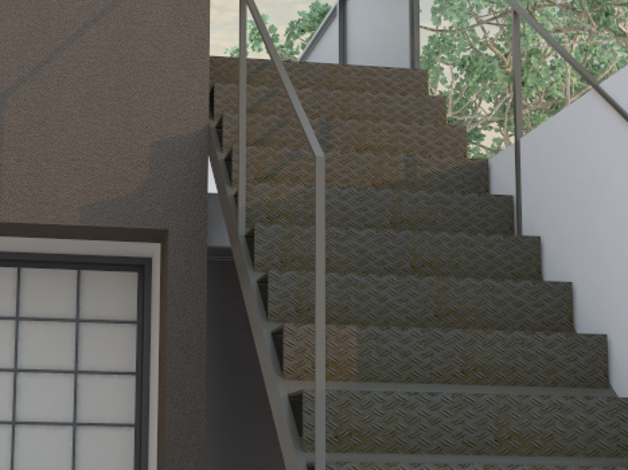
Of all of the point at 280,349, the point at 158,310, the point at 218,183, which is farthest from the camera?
the point at 158,310

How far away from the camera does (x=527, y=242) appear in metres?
4.63

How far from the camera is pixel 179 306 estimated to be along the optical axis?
522 centimetres

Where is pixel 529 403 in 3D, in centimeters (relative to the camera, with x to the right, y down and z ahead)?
(65, 52, 369)

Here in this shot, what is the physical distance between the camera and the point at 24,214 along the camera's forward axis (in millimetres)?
5134

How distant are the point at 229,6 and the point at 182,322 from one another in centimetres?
1403

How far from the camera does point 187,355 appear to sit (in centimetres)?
519

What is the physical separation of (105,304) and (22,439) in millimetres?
797

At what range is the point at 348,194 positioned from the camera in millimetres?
4753

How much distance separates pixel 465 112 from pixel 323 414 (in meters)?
10.2

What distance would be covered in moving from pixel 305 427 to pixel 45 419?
2.60m

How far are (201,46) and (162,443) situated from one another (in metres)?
1.82

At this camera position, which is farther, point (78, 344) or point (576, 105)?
point (78, 344)

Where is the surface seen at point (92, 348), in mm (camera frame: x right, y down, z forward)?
(-1110, 568, 5857)

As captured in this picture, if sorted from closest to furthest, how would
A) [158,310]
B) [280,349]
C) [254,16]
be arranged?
[280,349]
[254,16]
[158,310]

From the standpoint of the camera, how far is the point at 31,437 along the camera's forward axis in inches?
224

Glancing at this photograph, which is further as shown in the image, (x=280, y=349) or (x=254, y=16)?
(x=254, y=16)

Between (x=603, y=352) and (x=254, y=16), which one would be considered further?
(x=254, y=16)

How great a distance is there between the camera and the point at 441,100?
574cm

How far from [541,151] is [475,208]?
0.35m

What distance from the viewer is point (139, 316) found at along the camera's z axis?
5921mm

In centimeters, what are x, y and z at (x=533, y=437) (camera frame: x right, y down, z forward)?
(66, 62, 367)

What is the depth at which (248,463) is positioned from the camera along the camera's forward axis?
5.57 meters
